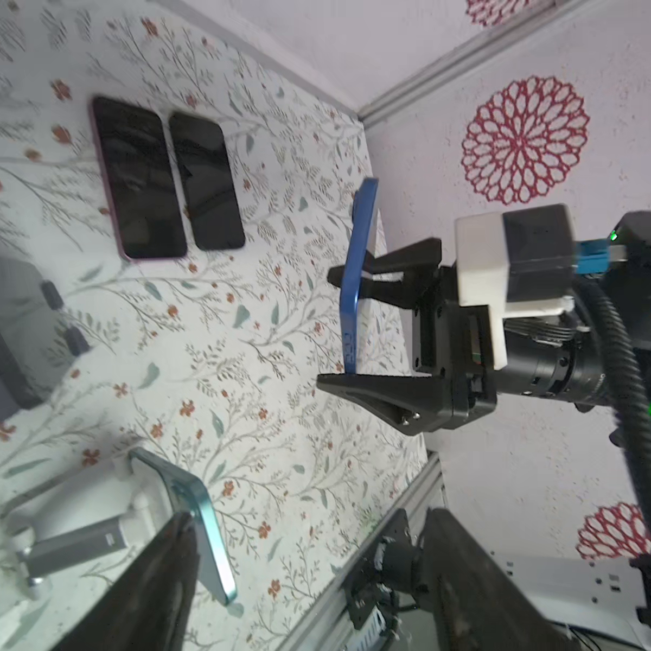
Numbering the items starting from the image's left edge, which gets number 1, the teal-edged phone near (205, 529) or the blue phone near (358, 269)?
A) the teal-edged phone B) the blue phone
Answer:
A
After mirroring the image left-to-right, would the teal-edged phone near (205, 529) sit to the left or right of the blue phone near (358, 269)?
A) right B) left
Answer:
A
